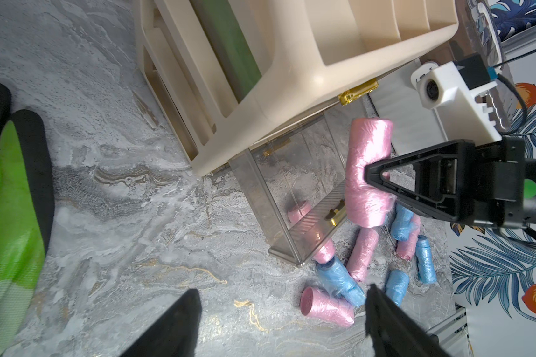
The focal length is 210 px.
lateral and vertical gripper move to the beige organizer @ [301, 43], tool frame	0.007 metres to the right and 0.096 metres up
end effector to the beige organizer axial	0.040 metres
